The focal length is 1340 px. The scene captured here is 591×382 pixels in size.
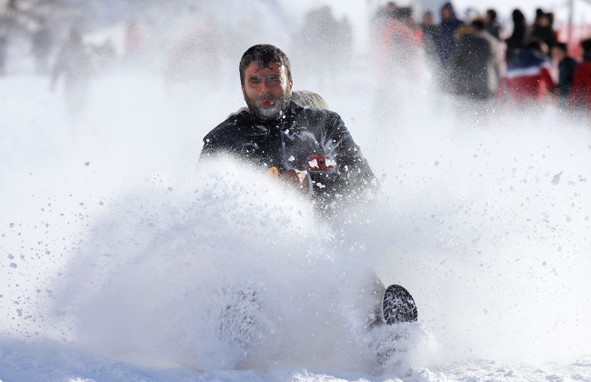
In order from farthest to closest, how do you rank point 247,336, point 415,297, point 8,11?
point 8,11 > point 415,297 > point 247,336

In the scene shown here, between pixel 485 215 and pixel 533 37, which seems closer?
pixel 485 215

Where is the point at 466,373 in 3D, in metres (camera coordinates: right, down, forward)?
(0.56, 0.59, 4.35)

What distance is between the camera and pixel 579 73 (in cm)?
1195

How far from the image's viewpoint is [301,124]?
5.95 m

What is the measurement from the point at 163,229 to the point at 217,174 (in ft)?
1.32

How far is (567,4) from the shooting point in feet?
51.7

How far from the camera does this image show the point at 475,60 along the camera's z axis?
12344 mm

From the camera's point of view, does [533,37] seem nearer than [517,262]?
No

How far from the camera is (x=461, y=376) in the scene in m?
4.28

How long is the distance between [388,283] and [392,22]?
27.7 feet

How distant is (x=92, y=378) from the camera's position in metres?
3.88

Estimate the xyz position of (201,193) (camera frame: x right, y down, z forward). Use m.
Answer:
(-0.35, 0.01, 5.00)

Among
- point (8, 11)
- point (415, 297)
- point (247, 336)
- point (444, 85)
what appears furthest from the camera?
point (8, 11)

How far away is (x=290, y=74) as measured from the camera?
621 cm

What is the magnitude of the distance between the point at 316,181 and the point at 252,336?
1243 millimetres

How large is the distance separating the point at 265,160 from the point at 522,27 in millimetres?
8653

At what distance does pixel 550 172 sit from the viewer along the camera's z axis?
283 inches

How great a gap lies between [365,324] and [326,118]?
164 cm

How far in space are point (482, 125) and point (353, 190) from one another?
23.2ft

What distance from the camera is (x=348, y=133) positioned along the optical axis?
6031 mm

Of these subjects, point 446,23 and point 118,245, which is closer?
point 118,245

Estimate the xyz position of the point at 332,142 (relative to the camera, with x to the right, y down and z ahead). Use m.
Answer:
(0.16, -0.22, 5.93)
